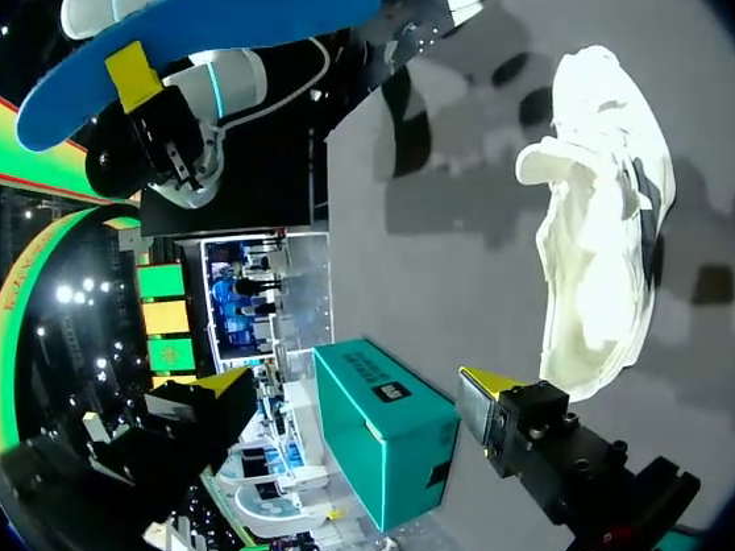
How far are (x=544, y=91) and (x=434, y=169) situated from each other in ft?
0.733

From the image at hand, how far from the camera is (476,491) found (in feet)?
1.141

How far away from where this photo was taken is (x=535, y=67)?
0.683ft

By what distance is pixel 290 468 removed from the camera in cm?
467.1

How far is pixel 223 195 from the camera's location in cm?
185.5

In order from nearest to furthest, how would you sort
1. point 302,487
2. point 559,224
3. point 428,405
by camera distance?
point 559,224, point 428,405, point 302,487

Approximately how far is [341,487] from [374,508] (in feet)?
16.237

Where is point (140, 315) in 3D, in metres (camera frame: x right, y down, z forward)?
(-5.564, 1.005, 5.103)

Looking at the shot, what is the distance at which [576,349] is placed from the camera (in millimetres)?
153

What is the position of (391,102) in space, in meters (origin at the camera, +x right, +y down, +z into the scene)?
(0.050, -0.354, 0.491)

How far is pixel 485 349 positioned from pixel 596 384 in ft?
0.722

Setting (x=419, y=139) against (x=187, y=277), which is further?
(x=187, y=277)

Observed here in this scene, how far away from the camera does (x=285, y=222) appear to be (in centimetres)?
213.4

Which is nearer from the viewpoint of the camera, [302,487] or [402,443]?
[402,443]

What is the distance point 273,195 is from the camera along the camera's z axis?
6.754 ft

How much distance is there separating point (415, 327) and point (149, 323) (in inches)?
289.06

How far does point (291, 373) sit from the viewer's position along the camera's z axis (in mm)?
5934
